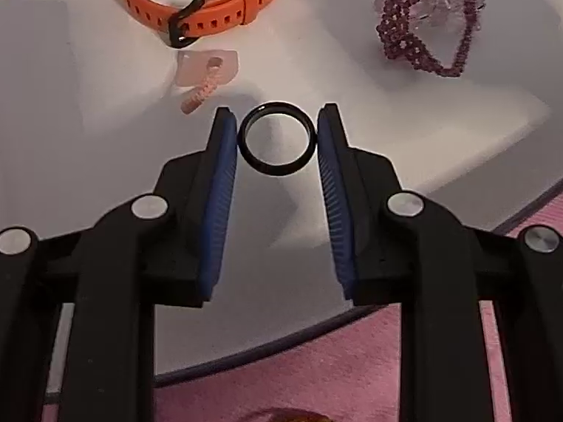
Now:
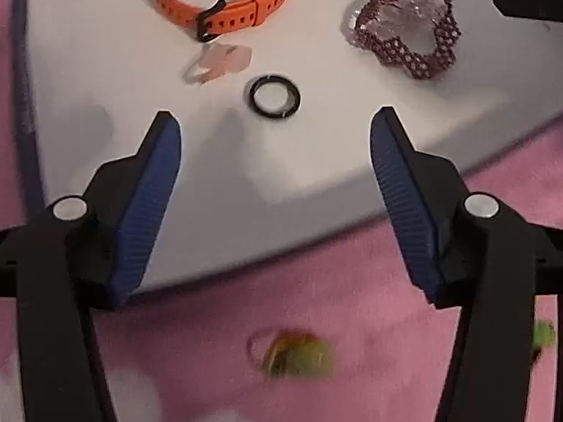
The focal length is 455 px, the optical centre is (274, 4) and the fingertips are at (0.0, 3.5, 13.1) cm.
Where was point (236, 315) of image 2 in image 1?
[224, 400]
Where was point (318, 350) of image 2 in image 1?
out of view
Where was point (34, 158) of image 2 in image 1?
out of view
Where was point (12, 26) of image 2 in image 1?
out of view
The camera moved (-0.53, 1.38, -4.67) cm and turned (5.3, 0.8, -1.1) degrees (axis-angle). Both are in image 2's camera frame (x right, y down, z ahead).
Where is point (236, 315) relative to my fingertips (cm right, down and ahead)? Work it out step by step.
Same point in image 1: (224, 400)
Lens distortion: too large to triangulate
Depth by eye ≈ 13.1 cm
Right of the camera ≈ -1.3 cm
Down from the camera ≈ 10.8 cm
From the fingertips = (right, down, depth) - fingertips = (-1.3, 10.8, 13.1) - (0.0, 3.5, 13.1) = (-1.3, 7.3, 0.0) cm
Is that point where the fingertips would close? no
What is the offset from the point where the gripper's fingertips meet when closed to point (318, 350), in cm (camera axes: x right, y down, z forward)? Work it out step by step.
Same point in image 1: out of view, so can't triangulate
Depth by eye ≈ 12.1 cm
Right of the camera ≈ 1.5 cm
Down from the camera ≈ 11.7 cm
From the fingertips = (right, down, depth) - fingertips = (1.5, 11.7, 12.1) - (0.0, 3.5, 13.1) = (1.5, 8.2, -1.0) cm
Is that point where the fingertips would close? no
